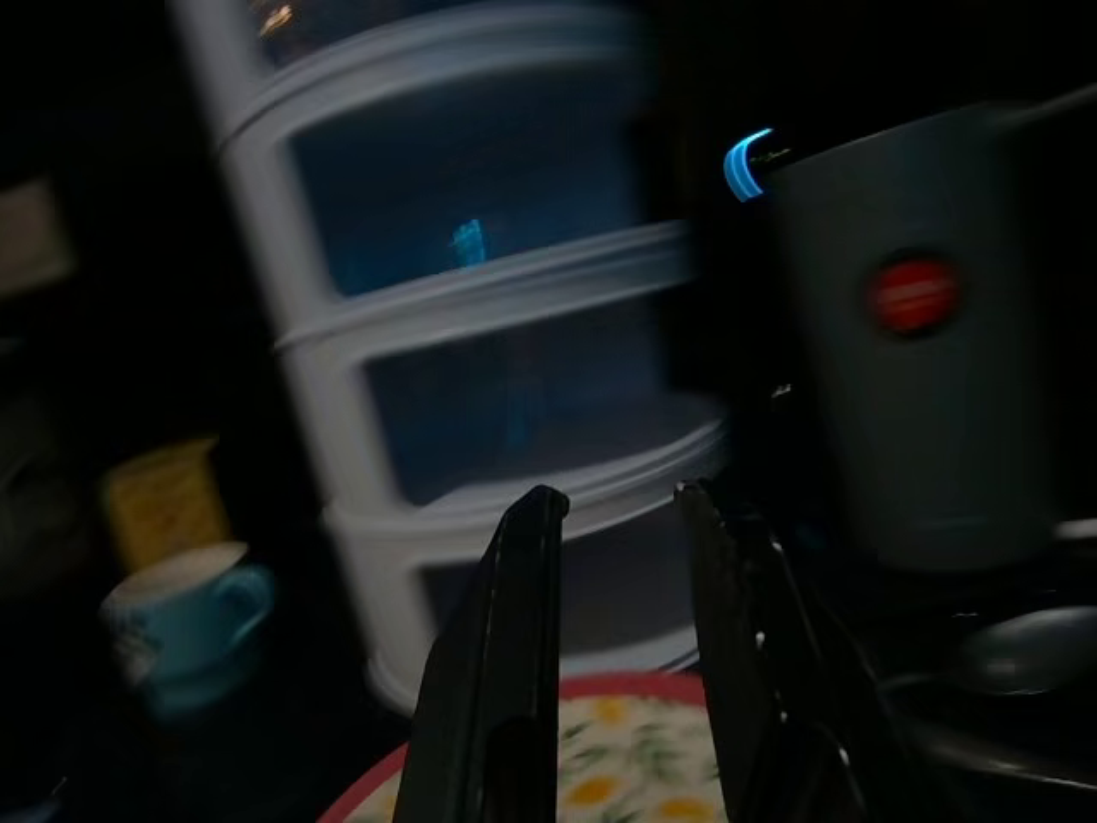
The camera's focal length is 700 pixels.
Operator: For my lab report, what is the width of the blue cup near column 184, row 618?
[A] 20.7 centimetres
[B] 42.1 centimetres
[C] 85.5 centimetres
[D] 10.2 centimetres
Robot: [D] 10.2 centimetres
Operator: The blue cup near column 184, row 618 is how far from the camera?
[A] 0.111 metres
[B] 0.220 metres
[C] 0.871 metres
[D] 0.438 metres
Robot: [D] 0.438 metres
